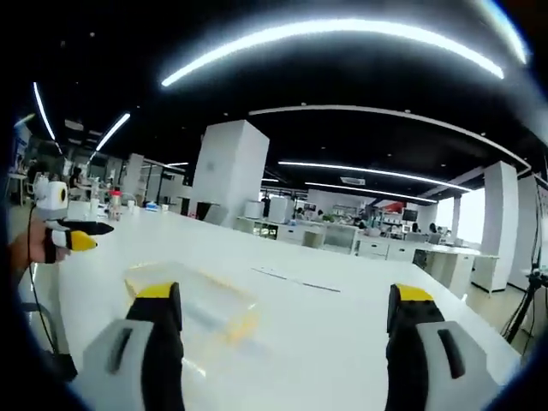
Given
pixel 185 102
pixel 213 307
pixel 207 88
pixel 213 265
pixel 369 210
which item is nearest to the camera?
pixel 213 307

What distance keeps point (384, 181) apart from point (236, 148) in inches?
175.35

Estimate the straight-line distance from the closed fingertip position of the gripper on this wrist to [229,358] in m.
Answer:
0.174

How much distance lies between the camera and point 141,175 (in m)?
4.759

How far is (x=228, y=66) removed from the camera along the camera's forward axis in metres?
1.906

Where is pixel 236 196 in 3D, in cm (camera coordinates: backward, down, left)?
(-325.9, -22.0, 86.8)

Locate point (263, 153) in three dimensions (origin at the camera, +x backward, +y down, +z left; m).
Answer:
(-3.896, -1.223, 0.457)

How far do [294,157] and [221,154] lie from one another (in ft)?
7.968

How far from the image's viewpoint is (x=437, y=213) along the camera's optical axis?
14.915 ft

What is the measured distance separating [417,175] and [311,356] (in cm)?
538.1

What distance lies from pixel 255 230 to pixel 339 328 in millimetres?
2947

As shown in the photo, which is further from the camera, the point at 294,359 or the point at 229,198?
the point at 229,198

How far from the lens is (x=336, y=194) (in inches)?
214.68

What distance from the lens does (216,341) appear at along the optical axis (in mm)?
201

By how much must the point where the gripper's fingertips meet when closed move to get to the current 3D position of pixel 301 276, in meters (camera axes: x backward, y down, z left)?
(-0.441, 0.173, -0.049)

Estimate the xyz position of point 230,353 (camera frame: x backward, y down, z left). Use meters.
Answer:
(-0.183, 0.202, 0.074)

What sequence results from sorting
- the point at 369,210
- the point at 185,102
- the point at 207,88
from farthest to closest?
the point at 369,210 > the point at 185,102 > the point at 207,88

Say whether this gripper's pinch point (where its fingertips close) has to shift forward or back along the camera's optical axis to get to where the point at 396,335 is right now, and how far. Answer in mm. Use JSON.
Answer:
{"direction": "back", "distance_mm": 72}

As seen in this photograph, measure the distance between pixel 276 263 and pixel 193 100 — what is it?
137.26 inches

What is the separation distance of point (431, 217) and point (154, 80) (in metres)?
8.249

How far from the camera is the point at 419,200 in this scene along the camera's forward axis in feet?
16.126

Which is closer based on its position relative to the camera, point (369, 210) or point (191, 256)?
point (191, 256)

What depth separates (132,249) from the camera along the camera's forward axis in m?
0.441

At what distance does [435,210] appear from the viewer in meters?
4.653

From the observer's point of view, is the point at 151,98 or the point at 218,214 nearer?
the point at 218,214

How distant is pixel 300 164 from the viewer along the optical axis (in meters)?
5.146

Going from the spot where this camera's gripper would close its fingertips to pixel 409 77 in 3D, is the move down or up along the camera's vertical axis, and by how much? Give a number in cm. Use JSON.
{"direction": "up", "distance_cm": 176.2}
